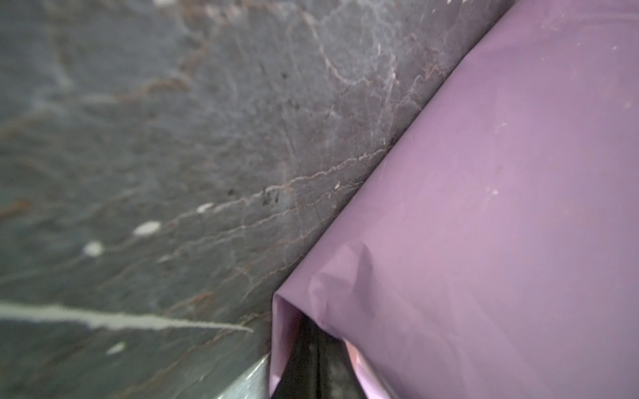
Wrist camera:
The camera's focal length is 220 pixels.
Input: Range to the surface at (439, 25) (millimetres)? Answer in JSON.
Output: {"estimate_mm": 83}
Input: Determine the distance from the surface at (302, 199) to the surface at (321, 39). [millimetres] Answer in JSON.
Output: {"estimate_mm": 38}
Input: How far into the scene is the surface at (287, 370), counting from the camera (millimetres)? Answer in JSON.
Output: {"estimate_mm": 61}
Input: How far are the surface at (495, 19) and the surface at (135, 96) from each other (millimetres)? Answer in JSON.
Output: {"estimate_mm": 163}
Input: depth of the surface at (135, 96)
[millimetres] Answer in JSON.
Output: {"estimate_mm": 33}
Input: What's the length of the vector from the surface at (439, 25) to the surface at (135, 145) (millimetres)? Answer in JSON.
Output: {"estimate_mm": 102}
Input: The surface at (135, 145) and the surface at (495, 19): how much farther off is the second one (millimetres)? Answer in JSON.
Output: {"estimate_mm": 82}
